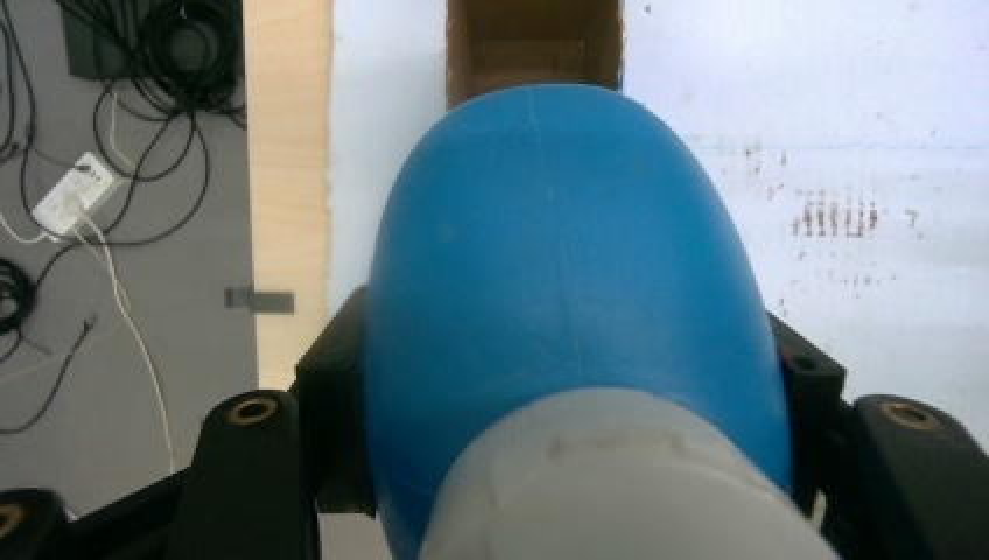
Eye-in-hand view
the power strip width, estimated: 0.103 m
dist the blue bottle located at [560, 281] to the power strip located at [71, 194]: 1.570 m
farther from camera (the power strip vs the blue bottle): The power strip
